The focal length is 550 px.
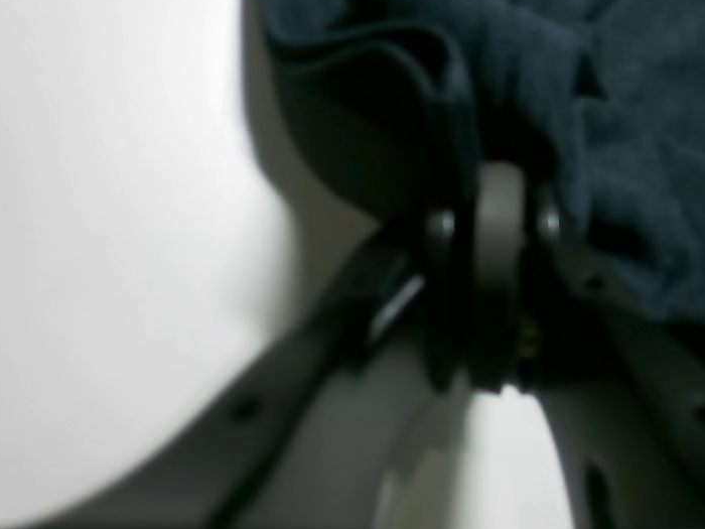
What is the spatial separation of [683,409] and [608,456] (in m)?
0.017

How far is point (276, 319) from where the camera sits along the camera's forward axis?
135mm

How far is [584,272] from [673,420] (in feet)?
0.105

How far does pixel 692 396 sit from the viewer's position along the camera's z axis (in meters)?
0.058

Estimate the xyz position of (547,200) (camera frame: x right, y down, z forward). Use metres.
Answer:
(0.036, -0.012, 0.097)

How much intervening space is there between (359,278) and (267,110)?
0.065 m

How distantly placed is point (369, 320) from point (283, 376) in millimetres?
16

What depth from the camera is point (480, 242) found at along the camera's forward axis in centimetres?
9.4

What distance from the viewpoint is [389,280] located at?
8.9cm

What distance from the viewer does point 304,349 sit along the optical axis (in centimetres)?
7.7

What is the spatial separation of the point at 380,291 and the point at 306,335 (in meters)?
0.013

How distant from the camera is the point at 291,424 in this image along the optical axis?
6.4cm

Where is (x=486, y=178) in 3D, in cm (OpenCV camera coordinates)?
(2.5, -1.6, 10.0)

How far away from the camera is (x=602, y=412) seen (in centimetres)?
7.2

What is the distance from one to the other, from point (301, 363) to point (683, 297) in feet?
0.419

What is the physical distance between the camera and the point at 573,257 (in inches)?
3.43

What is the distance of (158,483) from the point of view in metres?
0.058

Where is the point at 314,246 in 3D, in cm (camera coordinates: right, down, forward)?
(-0.8, -0.4, 13.8)
